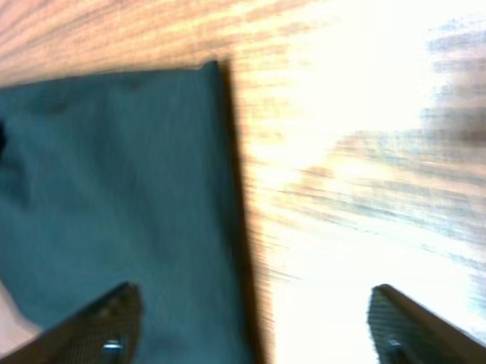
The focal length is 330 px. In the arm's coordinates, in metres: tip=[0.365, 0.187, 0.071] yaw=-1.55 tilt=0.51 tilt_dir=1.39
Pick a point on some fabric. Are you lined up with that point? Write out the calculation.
Fabric: at (85, 181)
Spot straight below the gripper: (333, 205)
Offset right in the image: about -0.171 m
Offset up in the image: about -0.011 m (measured in the arm's xy plane; from this camera angle, the point appears above the landing spot)
Image right, in the arm's axes = (cos(yaw), sin(yaw)) = (cos(-1.55), sin(-1.55)) = (0.021, -1.000)
Image up, in the arm's axes = (-sin(yaw), cos(yaw)) = (1.000, 0.021)
Move = offset right * image right + offset up * image up = -0.171 * (0.021, -1.000) + (-0.011) * (1.000, 0.021) = (-0.015, 0.171) m
Target = tip + move = (0.365, 0.187) + (-0.015, 0.171) = (0.350, 0.358) m
Length of the move = sqrt((-0.015)^2 + 0.171^2) = 0.172 m
Lined up (within 0.02 m)? 0.172 >= 0.02, so no
